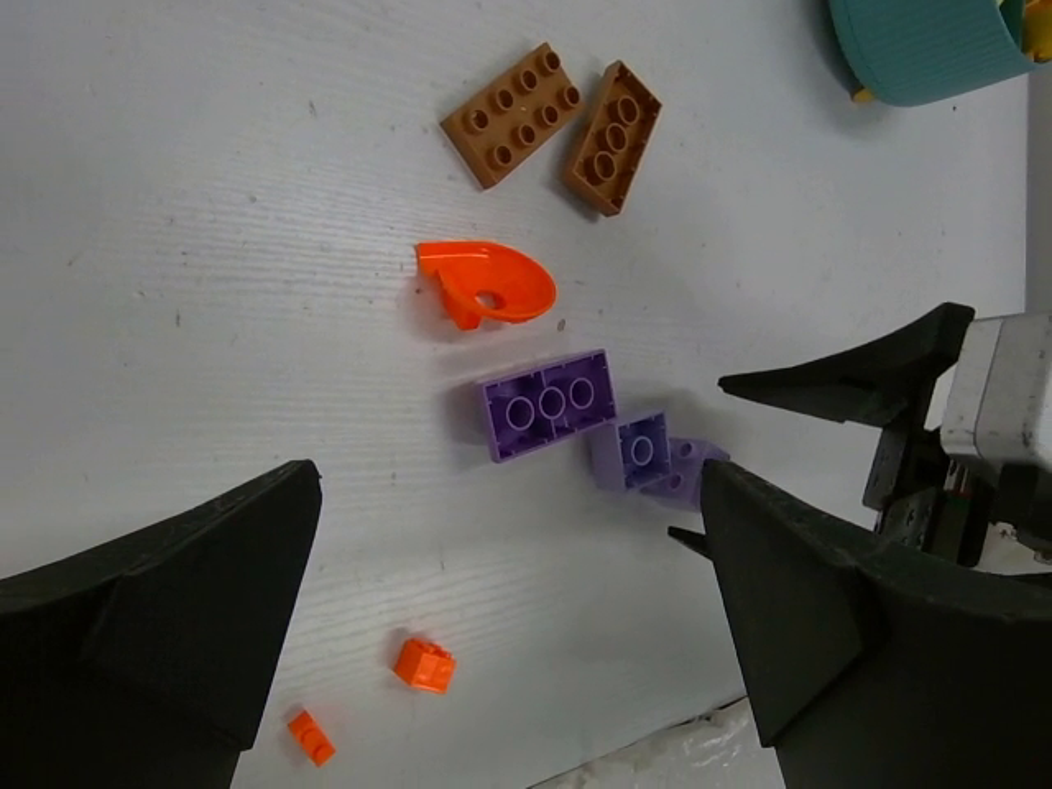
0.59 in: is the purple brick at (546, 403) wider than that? yes
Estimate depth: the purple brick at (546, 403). 0.268 m
